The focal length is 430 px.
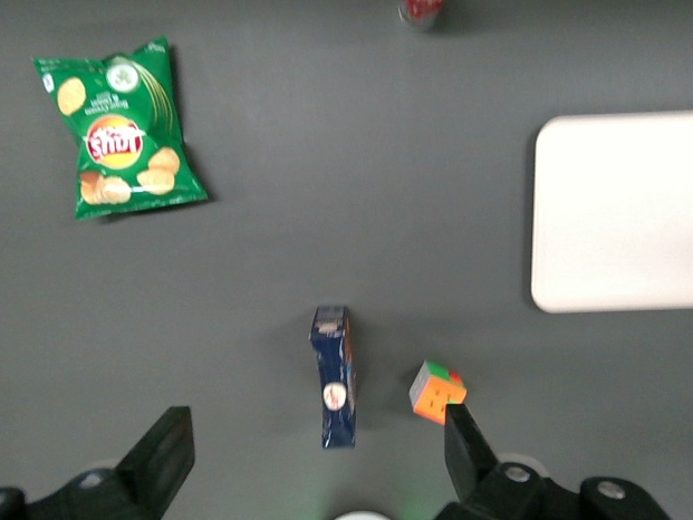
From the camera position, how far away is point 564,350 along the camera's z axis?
1.839 feet

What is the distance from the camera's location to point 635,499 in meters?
0.090

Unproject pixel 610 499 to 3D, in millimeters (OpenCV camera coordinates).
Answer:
(55, 50, 89)

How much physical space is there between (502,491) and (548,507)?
0.012m

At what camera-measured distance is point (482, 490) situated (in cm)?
9.6

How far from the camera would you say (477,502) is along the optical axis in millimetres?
89

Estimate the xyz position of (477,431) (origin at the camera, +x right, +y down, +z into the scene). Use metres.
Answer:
(0.038, 0.050, 0.125)

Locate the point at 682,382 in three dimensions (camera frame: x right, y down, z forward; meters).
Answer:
(0.444, 0.162, 0.566)

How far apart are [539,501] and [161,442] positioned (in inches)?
4.03

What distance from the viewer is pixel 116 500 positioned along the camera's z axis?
0.301ft

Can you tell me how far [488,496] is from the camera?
9.3cm

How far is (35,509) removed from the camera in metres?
0.101

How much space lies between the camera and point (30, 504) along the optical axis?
0.342ft

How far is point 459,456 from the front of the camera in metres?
0.124
